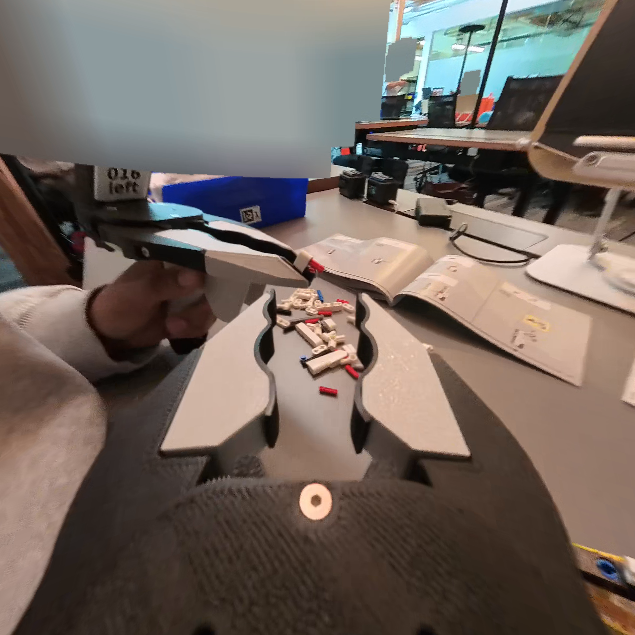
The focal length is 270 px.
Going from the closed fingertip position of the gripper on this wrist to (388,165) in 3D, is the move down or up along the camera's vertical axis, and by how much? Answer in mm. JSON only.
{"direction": "up", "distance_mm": 362}

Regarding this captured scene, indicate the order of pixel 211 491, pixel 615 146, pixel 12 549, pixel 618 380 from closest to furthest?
pixel 211 491
pixel 12 549
pixel 618 380
pixel 615 146

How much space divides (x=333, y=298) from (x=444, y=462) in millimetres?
282

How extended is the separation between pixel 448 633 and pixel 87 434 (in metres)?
0.228

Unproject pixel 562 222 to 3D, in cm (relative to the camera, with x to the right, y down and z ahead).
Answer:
(229.5, -88.7, 249.3)

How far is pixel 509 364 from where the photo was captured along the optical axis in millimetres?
245

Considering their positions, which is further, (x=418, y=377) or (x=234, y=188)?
(x=234, y=188)

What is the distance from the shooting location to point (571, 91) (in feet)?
0.939

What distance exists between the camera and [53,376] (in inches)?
7.20

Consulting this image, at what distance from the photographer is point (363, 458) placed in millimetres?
182

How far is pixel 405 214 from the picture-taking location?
0.600 meters

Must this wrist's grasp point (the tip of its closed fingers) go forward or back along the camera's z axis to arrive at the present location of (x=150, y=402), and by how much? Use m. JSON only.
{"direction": "back", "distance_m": 0.080}

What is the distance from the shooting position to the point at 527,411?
0.682ft

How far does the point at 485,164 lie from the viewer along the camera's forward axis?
1529 millimetres

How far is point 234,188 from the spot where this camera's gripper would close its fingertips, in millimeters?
397

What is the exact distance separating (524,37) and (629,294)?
6372 millimetres

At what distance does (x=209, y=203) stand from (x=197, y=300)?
0.299 m

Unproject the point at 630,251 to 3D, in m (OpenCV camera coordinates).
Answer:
(0.495, -0.105, 0.421)

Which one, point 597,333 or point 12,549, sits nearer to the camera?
point 12,549

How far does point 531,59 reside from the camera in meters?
4.057

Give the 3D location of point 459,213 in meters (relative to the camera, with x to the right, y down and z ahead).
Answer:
(0.311, -0.229, 0.585)

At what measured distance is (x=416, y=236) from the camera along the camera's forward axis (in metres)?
0.491

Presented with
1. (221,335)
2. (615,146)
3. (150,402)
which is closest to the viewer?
(150,402)

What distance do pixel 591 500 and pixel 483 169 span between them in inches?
73.17

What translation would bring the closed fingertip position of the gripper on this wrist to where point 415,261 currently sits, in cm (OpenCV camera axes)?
(13.4, -6.2, 21.3)

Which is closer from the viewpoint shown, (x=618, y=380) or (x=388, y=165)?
(x=618, y=380)

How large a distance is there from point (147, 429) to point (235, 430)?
22mm
